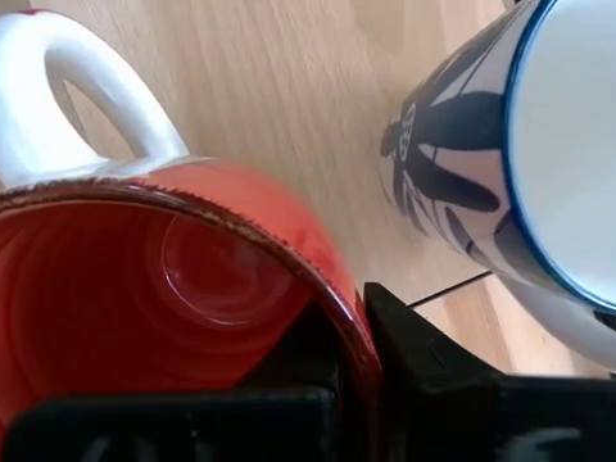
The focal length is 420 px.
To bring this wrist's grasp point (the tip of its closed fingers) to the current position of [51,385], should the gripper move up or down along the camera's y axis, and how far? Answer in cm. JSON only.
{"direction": "down", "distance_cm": 2.3}

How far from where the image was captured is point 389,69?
7.31 inches

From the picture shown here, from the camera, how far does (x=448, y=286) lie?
0.198 m

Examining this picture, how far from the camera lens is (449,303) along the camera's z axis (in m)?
0.250

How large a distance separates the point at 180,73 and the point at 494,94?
131 millimetres

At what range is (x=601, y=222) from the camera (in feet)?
0.304

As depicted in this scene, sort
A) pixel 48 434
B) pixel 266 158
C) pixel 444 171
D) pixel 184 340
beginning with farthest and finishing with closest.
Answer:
pixel 266 158
pixel 184 340
pixel 444 171
pixel 48 434

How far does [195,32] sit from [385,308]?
0.144 meters

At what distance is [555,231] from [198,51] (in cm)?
14.9

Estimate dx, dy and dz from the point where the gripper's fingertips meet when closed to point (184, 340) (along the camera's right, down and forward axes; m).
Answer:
(-0.050, 0.016, 0.022)

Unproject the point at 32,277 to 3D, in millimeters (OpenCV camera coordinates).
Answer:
(-71, 12, 106)

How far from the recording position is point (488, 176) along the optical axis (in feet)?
0.300

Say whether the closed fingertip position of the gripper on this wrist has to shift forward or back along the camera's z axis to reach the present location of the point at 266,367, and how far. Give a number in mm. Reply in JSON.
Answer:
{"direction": "back", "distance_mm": 45}

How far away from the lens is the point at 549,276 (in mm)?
91

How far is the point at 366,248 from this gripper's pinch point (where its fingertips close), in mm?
83

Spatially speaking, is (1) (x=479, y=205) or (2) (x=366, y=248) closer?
(1) (x=479, y=205)

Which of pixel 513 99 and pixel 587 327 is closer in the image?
pixel 513 99

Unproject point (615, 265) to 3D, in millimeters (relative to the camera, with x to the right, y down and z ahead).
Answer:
(70, 8, 93)

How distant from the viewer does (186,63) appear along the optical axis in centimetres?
17.2

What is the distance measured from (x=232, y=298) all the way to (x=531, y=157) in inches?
3.67

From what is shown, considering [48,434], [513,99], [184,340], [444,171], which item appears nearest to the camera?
[48,434]

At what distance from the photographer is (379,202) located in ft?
0.621

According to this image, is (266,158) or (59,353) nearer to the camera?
(59,353)

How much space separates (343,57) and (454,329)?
0.558 feet

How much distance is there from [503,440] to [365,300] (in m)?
0.057

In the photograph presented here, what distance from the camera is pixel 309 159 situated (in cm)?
18.3

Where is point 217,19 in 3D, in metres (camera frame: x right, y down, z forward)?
(-0.038, -0.088, 0.173)
